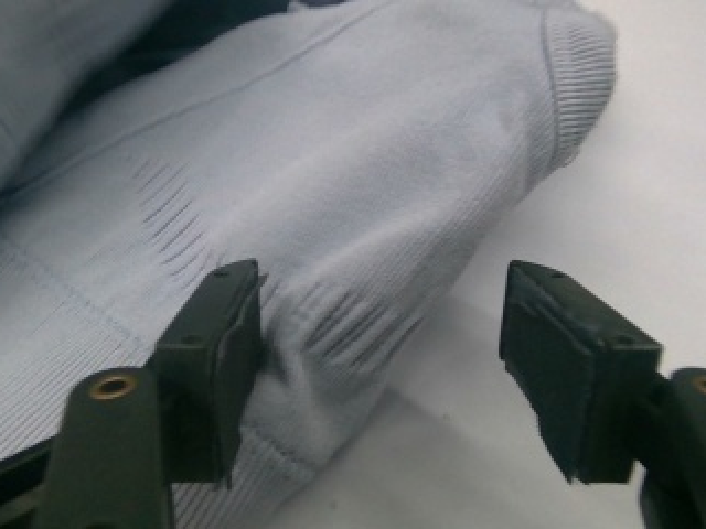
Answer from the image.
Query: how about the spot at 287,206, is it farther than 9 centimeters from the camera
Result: yep
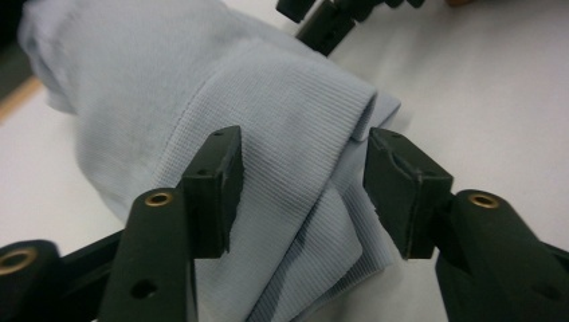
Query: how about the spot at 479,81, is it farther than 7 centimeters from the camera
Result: yep
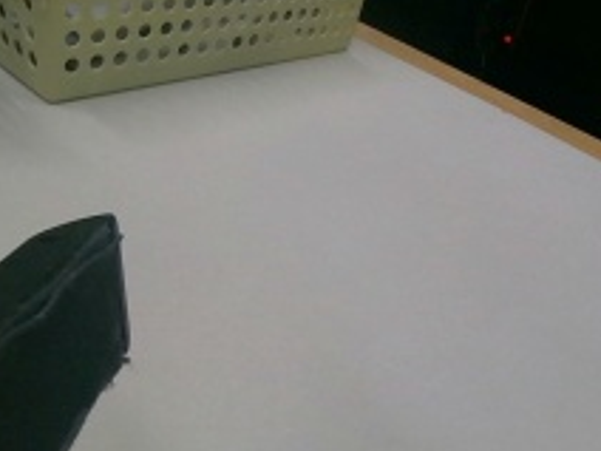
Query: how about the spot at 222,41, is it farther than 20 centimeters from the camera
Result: yep
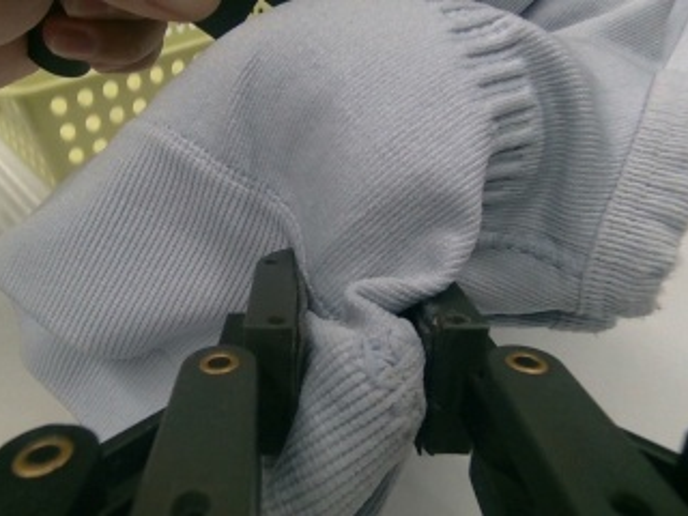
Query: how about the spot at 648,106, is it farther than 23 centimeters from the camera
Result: nope
